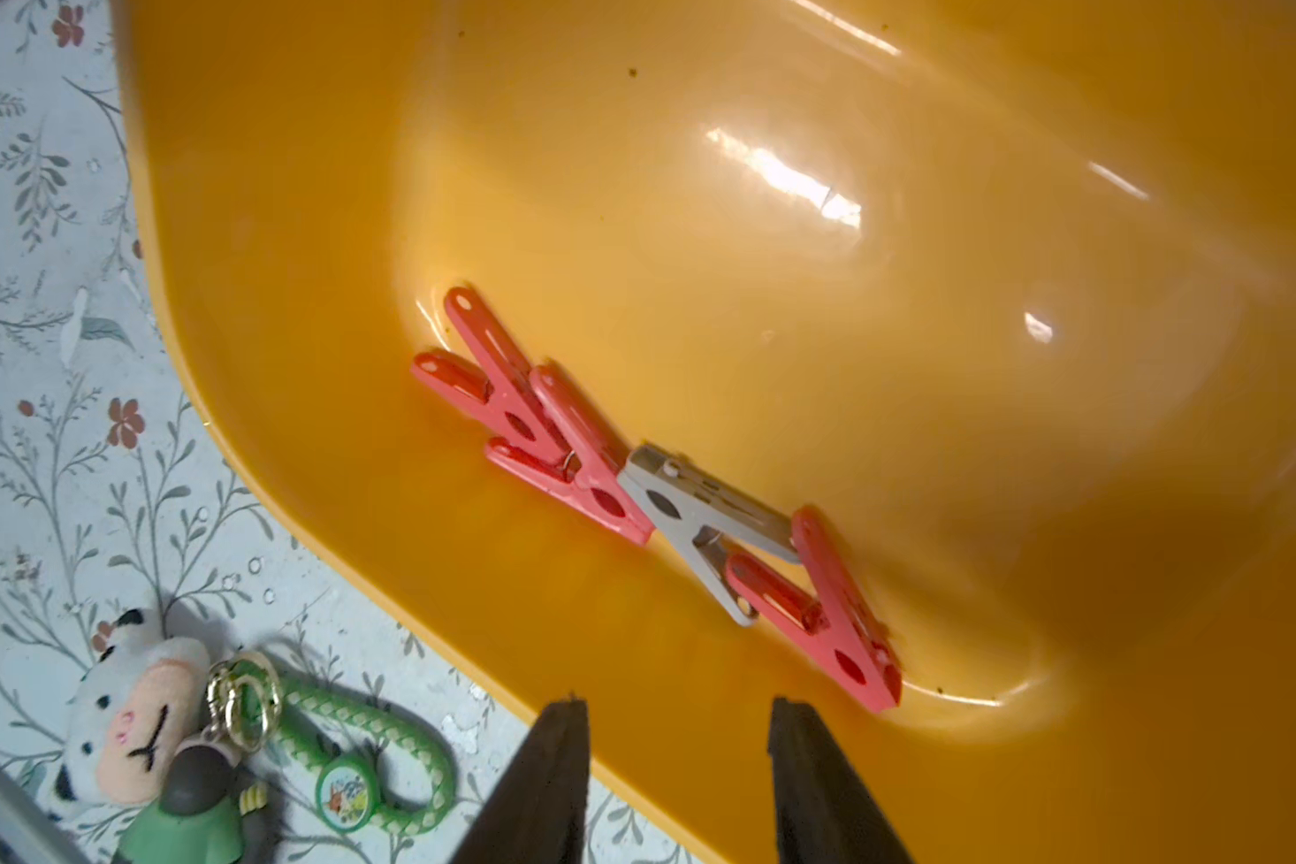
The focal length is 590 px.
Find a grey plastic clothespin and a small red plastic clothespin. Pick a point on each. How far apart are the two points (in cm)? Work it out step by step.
Grey plastic clothespin: pixel (697, 510), depth ≈ 16.3 cm
Small red plastic clothespin: pixel (491, 393), depth ≈ 18.0 cm
Difference across the image ≈ 6.9 cm
Depth difference = 18.0 - 16.3 = 1.7 cm
Distance = √(difference across the image² + depth difference²) = √(6.9² + 1.7²) = 7.1 cm
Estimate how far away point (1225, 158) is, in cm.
11.0
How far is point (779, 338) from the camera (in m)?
0.148
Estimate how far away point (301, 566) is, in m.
0.213
